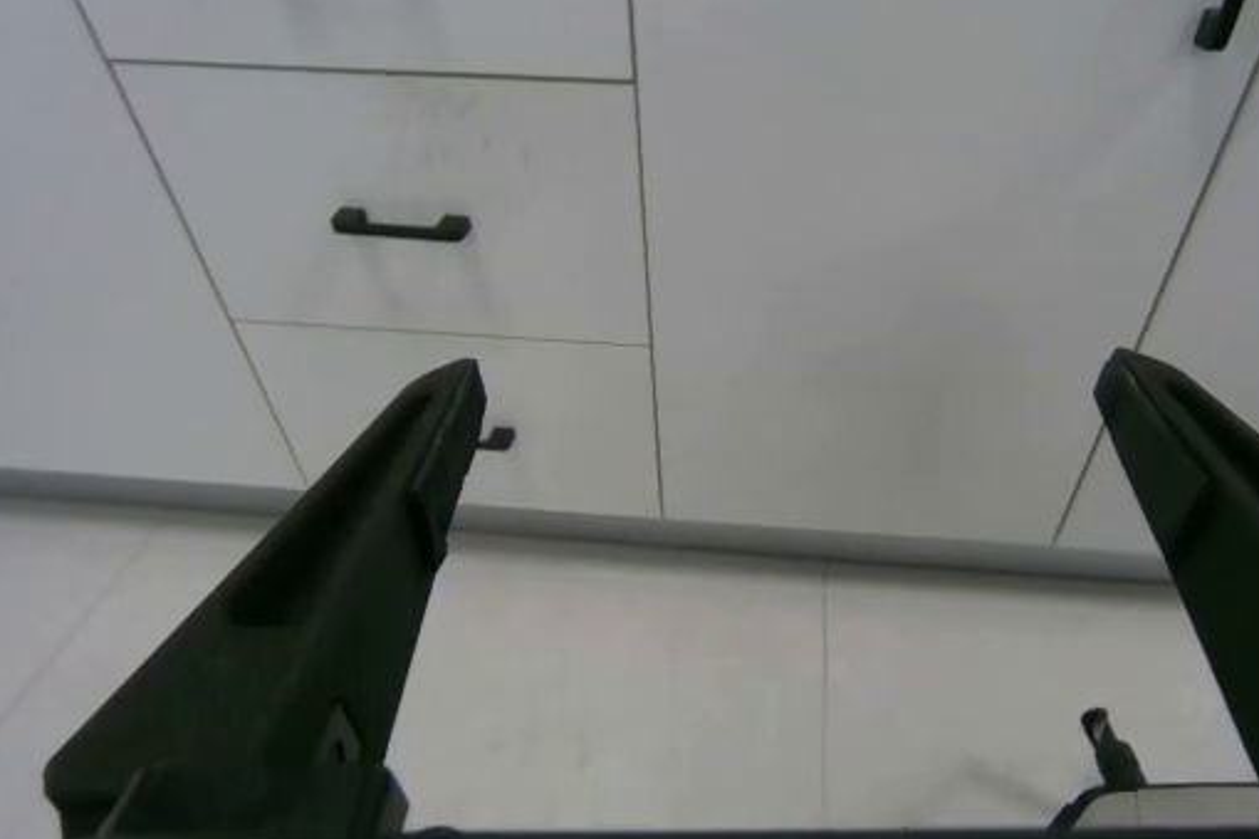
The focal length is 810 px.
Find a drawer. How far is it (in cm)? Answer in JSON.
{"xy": [288, 147], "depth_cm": 59.4}
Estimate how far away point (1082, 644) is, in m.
0.84
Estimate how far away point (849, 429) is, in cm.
72.5
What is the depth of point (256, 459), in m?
0.81
